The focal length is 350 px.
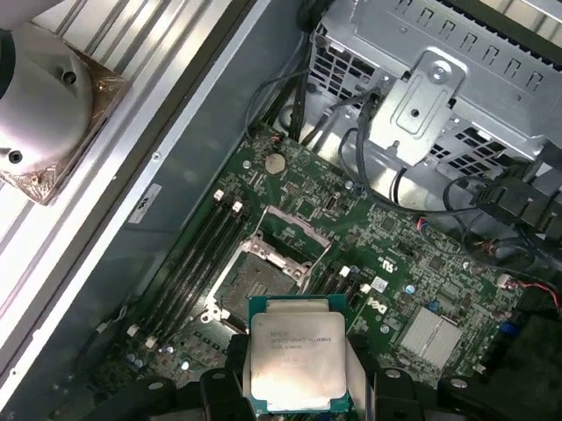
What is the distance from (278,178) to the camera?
0.339 metres

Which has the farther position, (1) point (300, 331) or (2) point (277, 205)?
(2) point (277, 205)

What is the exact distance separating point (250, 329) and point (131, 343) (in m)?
0.226

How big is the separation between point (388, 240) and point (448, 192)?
0.231 ft

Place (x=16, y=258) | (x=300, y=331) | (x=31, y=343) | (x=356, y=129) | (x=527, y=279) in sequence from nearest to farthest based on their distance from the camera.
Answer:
(x=300, y=331) < (x=31, y=343) < (x=356, y=129) < (x=527, y=279) < (x=16, y=258)

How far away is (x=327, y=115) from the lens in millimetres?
353

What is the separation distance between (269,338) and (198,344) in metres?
0.196

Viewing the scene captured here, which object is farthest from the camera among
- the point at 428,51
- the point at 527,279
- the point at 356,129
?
the point at 527,279

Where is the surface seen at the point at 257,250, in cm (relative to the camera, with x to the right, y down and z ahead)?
(-2.0, 3.4, 32.7)

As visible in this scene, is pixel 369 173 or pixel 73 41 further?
pixel 73 41

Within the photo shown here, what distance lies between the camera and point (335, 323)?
158 millimetres

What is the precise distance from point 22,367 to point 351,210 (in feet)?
0.887

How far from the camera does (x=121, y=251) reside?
239 mm

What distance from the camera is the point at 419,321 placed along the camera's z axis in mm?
317

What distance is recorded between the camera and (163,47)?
372 mm

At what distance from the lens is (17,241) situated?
365 mm

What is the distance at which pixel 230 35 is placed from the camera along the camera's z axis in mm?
194

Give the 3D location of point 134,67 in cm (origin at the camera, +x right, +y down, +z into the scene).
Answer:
(-15.5, -15.9, 37.2)

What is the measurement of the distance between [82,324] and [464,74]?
13.41 inches

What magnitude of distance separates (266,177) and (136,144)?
0.163m

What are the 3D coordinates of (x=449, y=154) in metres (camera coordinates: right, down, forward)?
(0.160, -0.056, 0.325)

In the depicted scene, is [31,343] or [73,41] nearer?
[31,343]

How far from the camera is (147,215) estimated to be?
24.2cm
